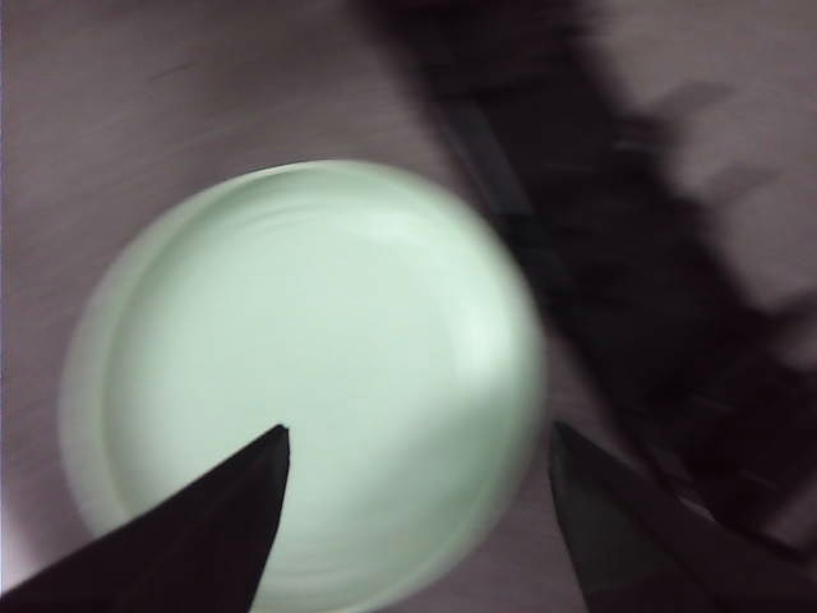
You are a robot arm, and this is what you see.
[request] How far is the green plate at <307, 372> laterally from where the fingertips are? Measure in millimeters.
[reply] 56 millimeters to the left
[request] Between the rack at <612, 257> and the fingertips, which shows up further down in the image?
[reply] The fingertips
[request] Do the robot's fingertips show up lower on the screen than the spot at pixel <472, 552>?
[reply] No
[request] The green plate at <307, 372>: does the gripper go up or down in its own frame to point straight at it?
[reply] Down
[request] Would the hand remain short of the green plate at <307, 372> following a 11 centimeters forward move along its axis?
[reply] Yes
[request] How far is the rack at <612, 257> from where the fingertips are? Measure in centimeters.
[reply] ~23.4 centimeters
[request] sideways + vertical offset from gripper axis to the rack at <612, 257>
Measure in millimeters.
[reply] 108 millimeters to the right; 20 millimeters down
